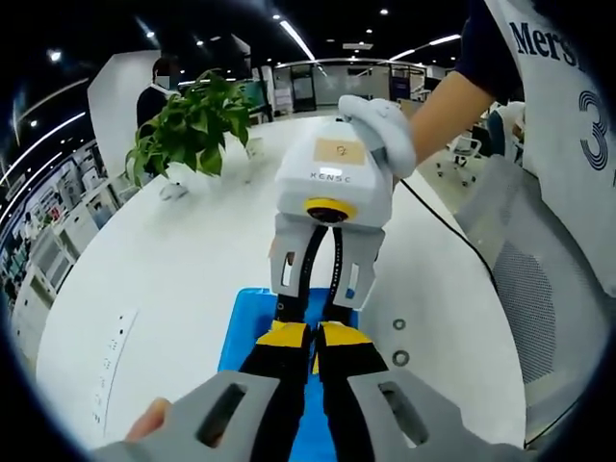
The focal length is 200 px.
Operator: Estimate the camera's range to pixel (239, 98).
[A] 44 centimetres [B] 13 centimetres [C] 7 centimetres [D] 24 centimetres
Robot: A
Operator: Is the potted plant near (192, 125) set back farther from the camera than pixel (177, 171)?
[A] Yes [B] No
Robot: B
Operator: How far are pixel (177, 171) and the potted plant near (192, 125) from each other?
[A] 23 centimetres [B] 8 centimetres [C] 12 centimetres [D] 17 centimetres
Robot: A
